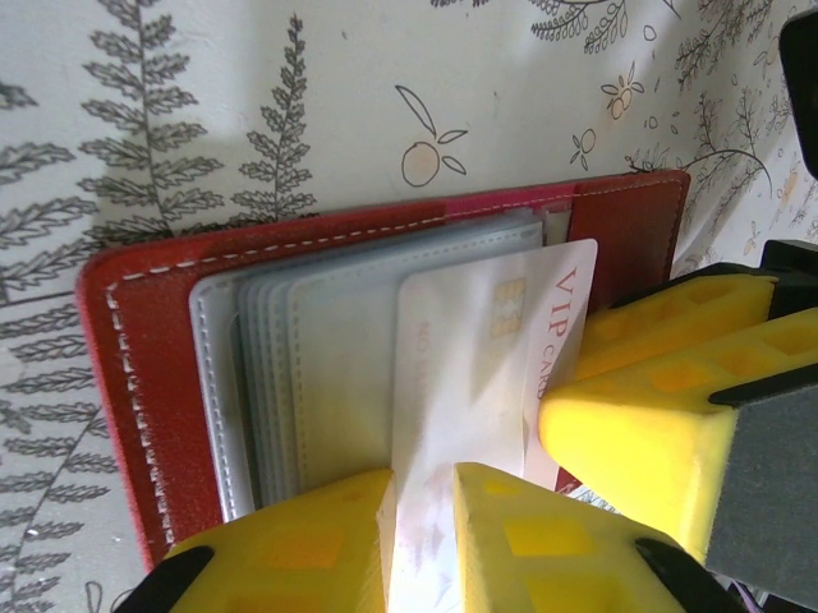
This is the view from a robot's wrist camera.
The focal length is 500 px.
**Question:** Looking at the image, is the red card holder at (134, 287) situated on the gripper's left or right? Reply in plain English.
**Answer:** Left, that's it.

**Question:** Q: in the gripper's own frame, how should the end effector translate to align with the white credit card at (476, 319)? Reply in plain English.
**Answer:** Move the gripper 1.0cm to the right and 2.9cm up.

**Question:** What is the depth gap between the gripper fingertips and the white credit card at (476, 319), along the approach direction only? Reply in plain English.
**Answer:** 1.4cm or so.

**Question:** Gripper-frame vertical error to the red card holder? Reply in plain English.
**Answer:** Go 4.7cm up.

